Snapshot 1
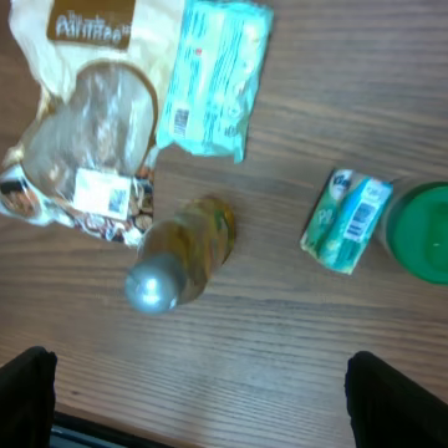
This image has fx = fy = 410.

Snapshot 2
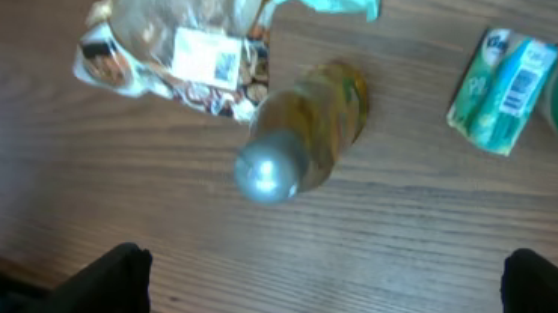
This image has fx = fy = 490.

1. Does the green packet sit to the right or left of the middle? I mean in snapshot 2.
Right
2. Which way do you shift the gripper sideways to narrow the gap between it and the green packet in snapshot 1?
Right
